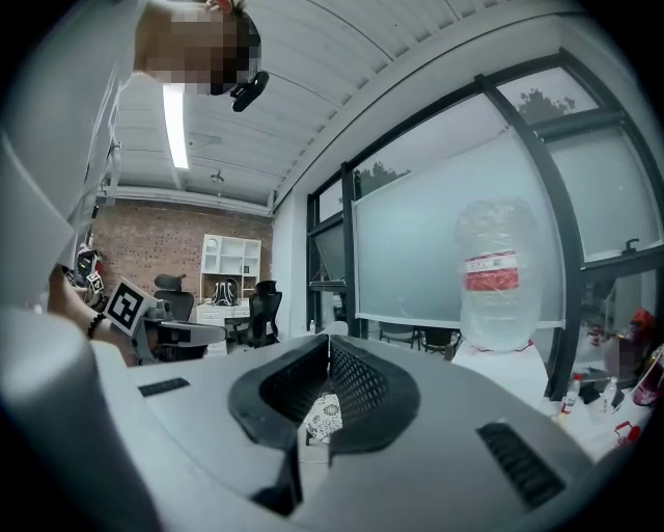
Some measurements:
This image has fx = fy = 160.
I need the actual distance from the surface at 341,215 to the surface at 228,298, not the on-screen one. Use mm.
approx. 2012mm

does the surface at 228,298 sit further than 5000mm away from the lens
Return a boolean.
false

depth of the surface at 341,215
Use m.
approx. 1.774m

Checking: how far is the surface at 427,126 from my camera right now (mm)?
approx. 1016mm

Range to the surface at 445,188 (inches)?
approx. 36.6in

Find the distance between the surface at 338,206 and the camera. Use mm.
approx. 2037mm

